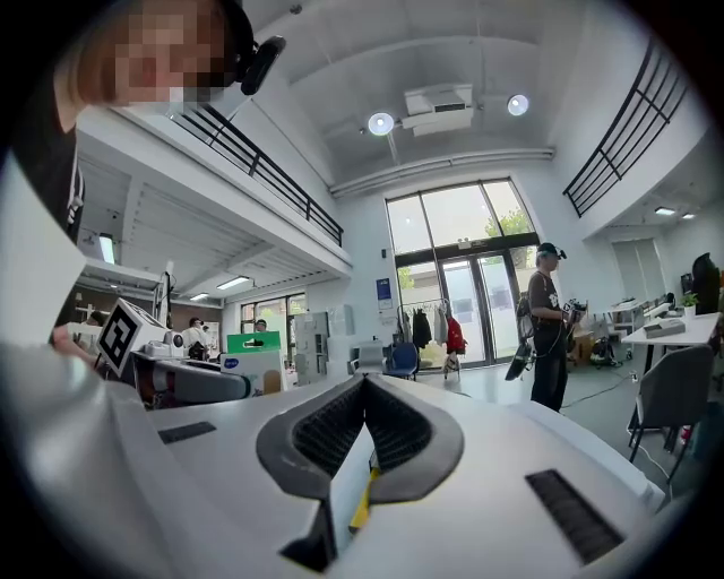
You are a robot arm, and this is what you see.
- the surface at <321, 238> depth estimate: 298 cm.
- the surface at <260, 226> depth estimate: 180 cm.
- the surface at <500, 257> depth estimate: 331 cm.
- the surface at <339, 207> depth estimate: 464 cm.
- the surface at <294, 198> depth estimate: 291 cm.
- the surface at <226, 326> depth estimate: 537 cm.
